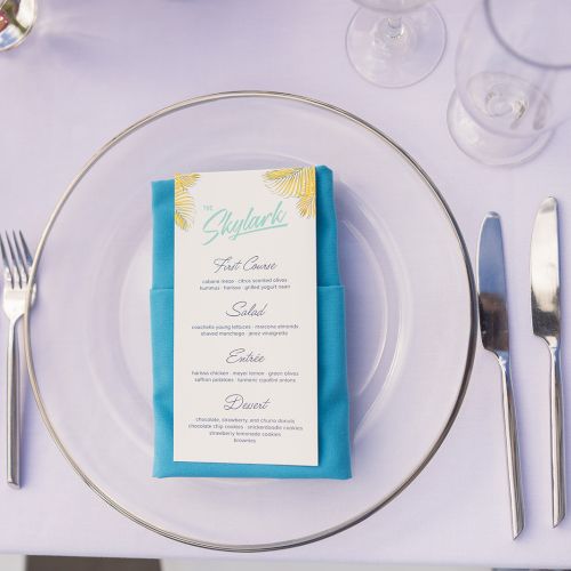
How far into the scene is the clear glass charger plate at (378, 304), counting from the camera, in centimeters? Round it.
77 centimeters
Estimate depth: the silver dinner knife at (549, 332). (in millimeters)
763 millimeters
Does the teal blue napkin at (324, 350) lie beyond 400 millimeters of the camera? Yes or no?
Yes
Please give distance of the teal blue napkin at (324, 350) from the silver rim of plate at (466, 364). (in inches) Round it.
4 inches
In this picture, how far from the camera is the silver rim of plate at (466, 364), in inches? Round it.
29 inches
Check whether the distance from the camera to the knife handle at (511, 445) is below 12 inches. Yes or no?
No
